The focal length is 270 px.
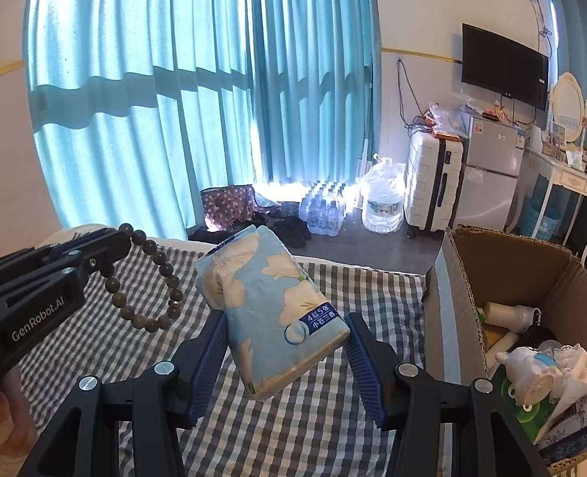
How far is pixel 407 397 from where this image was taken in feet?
0.212

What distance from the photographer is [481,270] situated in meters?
0.289

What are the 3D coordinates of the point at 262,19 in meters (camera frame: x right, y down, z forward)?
(-0.210, -1.586, 1.478)

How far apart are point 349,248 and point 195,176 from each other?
0.950 m

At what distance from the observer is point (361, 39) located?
4.678 feet

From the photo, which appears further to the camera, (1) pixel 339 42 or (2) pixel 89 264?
(1) pixel 339 42

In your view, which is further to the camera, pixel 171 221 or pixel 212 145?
pixel 212 145

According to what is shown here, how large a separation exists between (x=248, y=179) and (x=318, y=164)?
54.2 cm

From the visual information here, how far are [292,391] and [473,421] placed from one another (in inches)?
10.65

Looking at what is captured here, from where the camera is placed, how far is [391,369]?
3.00 inches

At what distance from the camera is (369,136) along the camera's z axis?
69.69 inches

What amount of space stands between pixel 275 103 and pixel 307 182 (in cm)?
67.4

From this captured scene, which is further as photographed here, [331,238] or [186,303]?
[331,238]

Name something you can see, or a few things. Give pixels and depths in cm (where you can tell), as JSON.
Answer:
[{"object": "open cardboard box", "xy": [462, 303], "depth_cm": 21.4}, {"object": "suitcase", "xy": [434, 185], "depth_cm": 138.7}, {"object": "checkered cloth", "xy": [287, 435], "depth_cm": 23.7}, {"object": "bracelet", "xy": [147, 281]}, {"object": "pale blue flowered tissue pack", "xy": [269, 303], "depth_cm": 11.0}]

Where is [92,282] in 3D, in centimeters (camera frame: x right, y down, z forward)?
(-41.7, 8.9, 44.4)

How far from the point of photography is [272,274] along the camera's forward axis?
11.9 cm

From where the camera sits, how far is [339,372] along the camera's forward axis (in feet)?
0.972

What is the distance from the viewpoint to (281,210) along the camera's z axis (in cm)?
187.8
